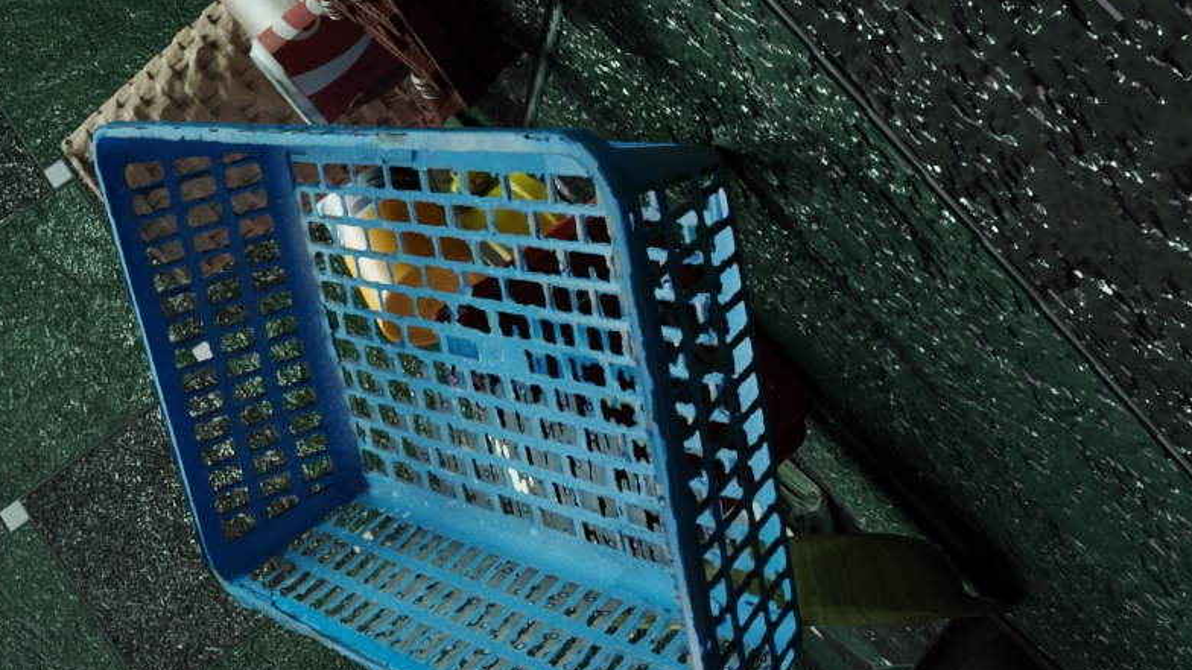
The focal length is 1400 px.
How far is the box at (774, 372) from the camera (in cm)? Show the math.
Edge pixels: (472, 285), (806, 432)
Physical size ≈ 18.5 cm
Size in the image = sqrt((806 - 472)^2 + (432 - 285)^2) = 365 px
Depth = focal length * physical size / size in the image = 1400 * 18.5 / 365 = 71.0 cm
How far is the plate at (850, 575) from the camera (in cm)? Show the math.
Edge pixels: (729, 572), (1004, 610)
Physical size ≈ 12.9 cm
Size in the image = sqrt((1004 - 729)^2 + (610 - 572)^2) = 278 px
Depth = focal length * physical size / size in the image = 1400 * 12.9 / 278 = 65.0 cm
